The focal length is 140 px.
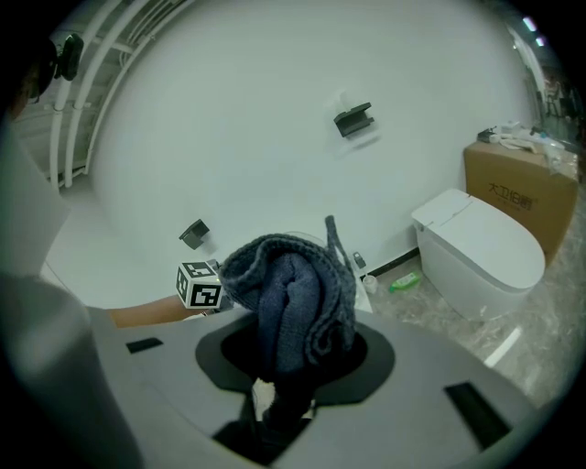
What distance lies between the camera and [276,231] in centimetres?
84.4

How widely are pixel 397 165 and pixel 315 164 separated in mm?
484

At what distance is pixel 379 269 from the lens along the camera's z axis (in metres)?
0.990

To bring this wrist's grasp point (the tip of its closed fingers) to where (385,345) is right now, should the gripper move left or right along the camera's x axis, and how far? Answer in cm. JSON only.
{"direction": "right", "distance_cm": 4.7}

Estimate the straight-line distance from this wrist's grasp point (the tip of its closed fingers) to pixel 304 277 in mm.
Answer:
48

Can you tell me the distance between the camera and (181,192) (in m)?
0.721

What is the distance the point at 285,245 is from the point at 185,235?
964 millimetres

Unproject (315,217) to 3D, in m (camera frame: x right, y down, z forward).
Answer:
(0.117, -0.108, 0.800)

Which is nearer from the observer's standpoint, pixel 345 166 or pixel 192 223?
pixel 345 166

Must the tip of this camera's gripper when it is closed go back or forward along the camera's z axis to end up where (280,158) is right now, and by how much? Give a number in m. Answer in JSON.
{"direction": "forward", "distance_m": 0.543}

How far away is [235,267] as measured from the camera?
0.074 meters

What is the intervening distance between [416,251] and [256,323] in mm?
1305

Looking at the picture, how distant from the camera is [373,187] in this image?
0.703 metres

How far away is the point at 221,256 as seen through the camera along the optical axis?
0.943 m

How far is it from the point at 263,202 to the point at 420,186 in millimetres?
994

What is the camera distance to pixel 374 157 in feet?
2.050

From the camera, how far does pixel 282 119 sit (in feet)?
1.829

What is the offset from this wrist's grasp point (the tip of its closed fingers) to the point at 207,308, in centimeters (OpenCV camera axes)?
(-16.0, 8.4, 11.2)

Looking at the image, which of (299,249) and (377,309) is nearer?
(299,249)

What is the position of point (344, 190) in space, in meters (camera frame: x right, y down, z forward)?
(0.273, -0.249, 0.721)

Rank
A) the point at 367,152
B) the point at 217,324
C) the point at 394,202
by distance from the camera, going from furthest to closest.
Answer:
the point at 394,202 > the point at 367,152 > the point at 217,324

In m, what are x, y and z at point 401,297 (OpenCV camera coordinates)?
(0.739, 0.427, 0.779)

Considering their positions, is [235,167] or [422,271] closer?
[235,167]

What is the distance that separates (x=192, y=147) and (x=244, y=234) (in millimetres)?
607

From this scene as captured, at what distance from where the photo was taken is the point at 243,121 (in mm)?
556

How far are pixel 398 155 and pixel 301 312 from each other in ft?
3.060

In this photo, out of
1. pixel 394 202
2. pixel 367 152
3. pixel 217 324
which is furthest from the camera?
pixel 394 202
